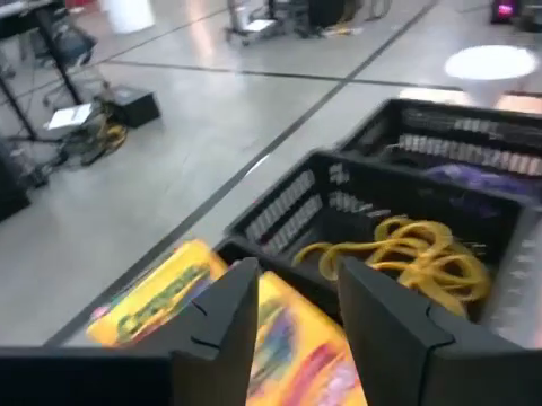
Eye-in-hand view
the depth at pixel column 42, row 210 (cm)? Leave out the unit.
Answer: 213.6
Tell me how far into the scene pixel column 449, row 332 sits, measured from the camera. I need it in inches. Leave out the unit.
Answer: 2.5
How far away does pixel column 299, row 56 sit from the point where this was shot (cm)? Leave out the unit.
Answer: 354.3
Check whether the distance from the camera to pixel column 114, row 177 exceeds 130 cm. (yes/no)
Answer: Yes
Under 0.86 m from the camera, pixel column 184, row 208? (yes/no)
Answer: No
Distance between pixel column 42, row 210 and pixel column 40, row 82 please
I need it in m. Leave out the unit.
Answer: 2.381
